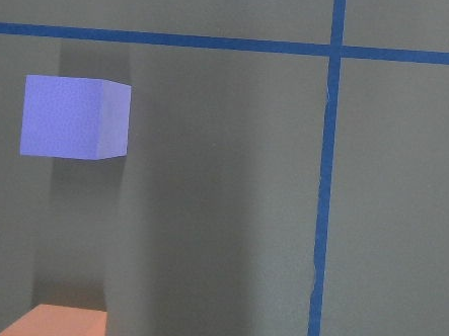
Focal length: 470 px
Operator: Is the purple block at pixel [75, 116] small enough across to fit a 0.15 metres opening? (Y/N)
Robot: Y
Operator: Please report the distance between the lens and the orange block at pixel [48, 324]. (Unit: metres)
Robot: 0.37 metres
